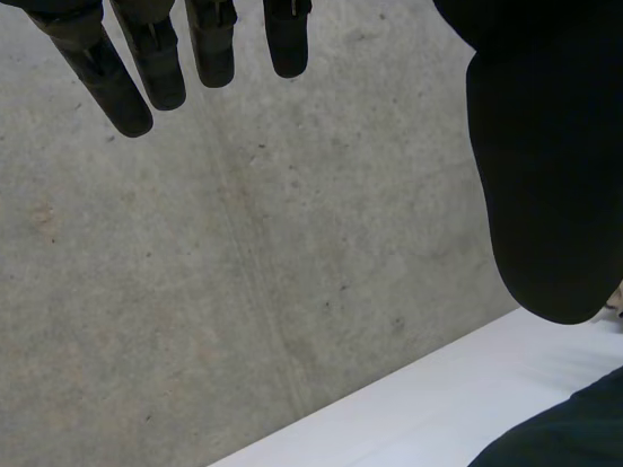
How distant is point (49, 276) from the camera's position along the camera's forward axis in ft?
1.890

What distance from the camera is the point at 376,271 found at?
760mm

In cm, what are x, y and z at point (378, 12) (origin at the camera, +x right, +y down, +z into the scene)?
(11.9, -39.2, 79.2)

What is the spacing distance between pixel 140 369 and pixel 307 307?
10.39 inches

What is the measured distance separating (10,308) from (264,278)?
13.50 inches

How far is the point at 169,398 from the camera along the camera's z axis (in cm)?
62.4

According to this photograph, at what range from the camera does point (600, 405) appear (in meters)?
0.397

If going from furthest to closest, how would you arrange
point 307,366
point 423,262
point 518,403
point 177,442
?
point 423,262 > point 307,366 > point 177,442 > point 518,403

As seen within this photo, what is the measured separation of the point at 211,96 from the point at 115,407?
471mm

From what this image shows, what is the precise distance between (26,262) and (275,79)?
1.479 feet

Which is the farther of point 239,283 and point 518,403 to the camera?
point 239,283

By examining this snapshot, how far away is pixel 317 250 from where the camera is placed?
72.2 centimetres

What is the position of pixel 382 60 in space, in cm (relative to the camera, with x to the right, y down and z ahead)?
(12.4, -30.7, 79.0)

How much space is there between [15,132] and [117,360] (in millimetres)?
334

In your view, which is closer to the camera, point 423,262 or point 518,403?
point 518,403

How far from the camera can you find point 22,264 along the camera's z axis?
565mm

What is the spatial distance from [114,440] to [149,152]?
1.331 feet

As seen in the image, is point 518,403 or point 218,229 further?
point 218,229

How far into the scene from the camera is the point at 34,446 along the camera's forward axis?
1.830 feet

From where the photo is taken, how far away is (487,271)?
84.9 centimetres

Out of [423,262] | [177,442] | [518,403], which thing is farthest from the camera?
[423,262]

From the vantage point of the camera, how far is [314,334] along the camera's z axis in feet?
2.333

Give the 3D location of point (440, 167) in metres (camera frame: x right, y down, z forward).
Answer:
(0.237, -0.121, 0.822)
